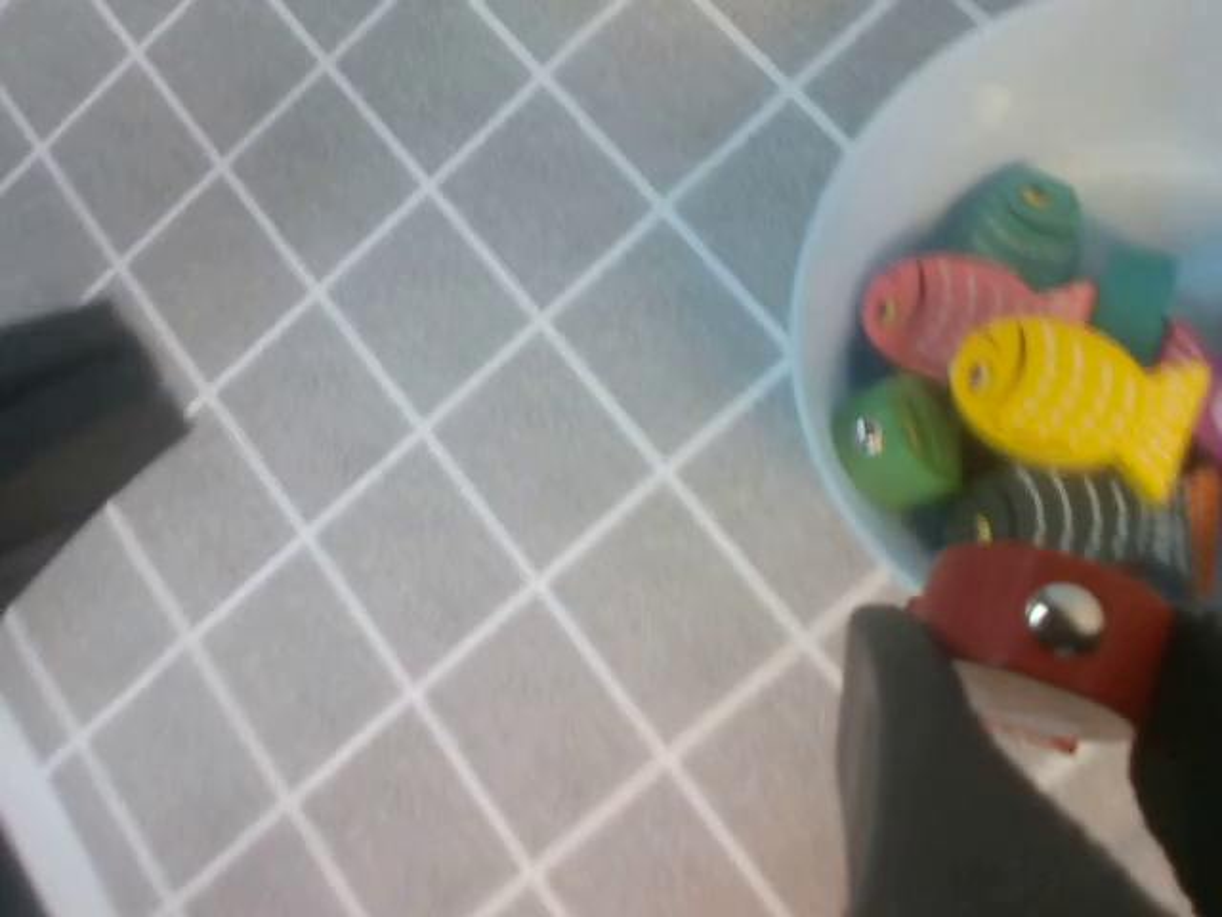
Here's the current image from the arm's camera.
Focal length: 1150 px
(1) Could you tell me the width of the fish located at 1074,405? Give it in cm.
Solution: about 2.5 cm
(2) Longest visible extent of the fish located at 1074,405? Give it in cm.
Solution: about 4.2 cm
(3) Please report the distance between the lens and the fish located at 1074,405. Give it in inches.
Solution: about 7.7 in
